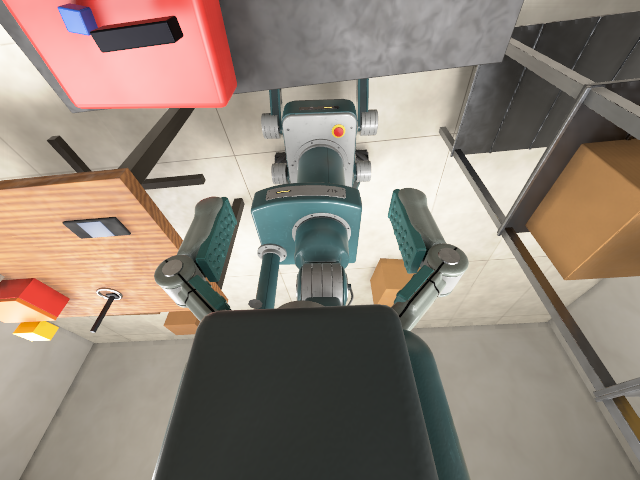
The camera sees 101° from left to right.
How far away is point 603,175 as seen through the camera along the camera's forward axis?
2.025ft

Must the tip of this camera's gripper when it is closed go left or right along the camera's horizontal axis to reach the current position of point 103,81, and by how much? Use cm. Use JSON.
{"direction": "left", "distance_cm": 33.3}

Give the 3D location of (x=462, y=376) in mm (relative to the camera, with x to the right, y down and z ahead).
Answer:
(1593, 1526, 2953)

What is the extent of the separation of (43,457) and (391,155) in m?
4.65

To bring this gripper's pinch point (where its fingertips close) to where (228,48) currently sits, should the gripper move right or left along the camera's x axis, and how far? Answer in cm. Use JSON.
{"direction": "left", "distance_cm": 15.1}

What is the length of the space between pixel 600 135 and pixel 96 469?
14.885ft

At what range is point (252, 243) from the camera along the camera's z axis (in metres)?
2.08

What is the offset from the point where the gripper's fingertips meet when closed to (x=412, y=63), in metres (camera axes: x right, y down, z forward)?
(0.173, -0.306, 0.363)

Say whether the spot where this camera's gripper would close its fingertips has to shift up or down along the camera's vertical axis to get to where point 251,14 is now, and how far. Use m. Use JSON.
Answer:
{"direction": "up", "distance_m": 0.350}

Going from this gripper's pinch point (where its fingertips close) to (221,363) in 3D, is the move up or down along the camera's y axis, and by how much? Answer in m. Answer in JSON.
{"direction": "down", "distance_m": 0.033}

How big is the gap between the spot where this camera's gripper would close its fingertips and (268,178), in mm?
1565

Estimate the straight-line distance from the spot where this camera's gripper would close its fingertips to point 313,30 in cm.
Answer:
46.8

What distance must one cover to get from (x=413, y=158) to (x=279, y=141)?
0.76 metres

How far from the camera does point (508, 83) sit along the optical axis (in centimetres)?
101.8

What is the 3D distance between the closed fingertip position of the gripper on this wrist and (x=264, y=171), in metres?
1.54

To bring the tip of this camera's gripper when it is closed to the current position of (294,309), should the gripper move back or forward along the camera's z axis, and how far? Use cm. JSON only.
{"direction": "back", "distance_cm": 7.8}

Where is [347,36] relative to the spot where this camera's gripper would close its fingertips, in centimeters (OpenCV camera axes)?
(5.1, -33.1, 33.2)

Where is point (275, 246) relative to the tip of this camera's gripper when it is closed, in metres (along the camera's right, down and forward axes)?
(-0.127, 0.035, 0.658)

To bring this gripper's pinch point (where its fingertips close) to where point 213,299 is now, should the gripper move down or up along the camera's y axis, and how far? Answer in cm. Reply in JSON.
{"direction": "down", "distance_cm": 3.4}

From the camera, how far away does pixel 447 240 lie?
6.761 ft
